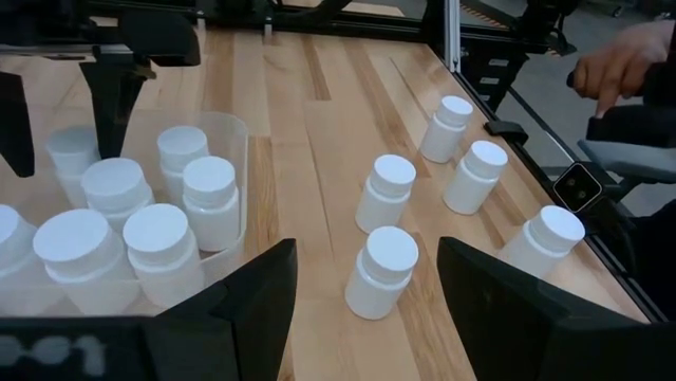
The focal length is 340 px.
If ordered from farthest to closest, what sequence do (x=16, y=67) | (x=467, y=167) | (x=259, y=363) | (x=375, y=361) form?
1. (x=16, y=67)
2. (x=467, y=167)
3. (x=375, y=361)
4. (x=259, y=363)

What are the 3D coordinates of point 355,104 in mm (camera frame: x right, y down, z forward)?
(20, -124, 473)

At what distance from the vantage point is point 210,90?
17.30 inches

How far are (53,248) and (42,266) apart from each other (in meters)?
0.022

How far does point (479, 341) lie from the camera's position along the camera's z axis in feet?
0.265

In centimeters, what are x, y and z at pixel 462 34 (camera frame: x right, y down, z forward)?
(24.1, -31.6, 67.5)

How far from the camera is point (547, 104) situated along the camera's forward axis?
2503mm

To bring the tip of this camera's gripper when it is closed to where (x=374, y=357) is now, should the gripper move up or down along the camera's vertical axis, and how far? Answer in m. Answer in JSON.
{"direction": "down", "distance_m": 0.098}

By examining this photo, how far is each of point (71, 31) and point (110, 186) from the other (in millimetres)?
98

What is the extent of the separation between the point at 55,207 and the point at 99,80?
13.7cm

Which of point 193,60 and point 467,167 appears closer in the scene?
point 193,60

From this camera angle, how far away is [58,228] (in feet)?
0.625

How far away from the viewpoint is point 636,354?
0.042 m

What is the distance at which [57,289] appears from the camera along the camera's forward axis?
7.25 inches

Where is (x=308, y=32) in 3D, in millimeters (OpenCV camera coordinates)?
(-57, -290, 612)

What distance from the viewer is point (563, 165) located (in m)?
1.988

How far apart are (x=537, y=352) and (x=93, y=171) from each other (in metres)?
0.257

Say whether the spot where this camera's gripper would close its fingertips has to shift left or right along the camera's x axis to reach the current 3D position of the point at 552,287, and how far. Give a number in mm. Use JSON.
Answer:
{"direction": "right", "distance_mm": 34}

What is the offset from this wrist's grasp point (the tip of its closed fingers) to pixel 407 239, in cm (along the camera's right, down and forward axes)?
(3.5, 1.2, 12.4)

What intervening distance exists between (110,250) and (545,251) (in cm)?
30.8

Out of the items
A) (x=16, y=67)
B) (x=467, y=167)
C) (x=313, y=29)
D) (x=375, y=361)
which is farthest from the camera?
(x=313, y=29)

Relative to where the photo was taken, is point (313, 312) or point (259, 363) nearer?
point (259, 363)

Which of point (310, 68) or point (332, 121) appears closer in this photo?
point (332, 121)

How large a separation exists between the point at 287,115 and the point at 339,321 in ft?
0.874

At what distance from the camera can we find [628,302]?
31.4 cm

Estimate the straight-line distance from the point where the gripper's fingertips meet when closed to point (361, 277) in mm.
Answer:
129

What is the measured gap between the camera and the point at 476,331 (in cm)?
8.2
